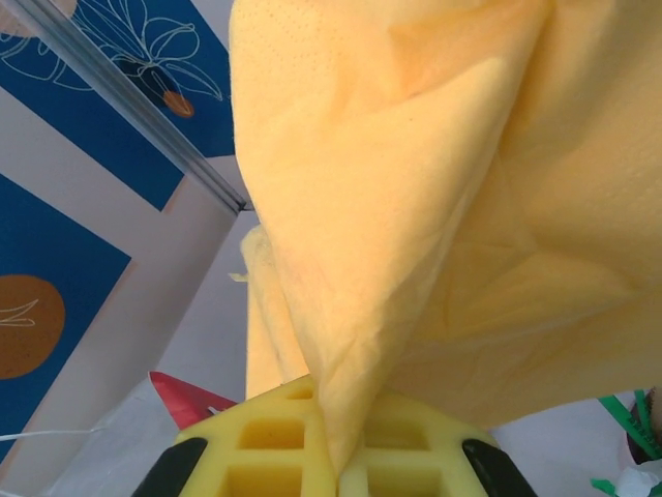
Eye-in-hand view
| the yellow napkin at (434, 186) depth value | 2.6 inches |
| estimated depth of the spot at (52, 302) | 26.3 inches |
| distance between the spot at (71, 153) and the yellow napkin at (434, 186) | 30.6 inches |
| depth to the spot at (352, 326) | 2.6 inches |
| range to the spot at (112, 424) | 14.9 inches |
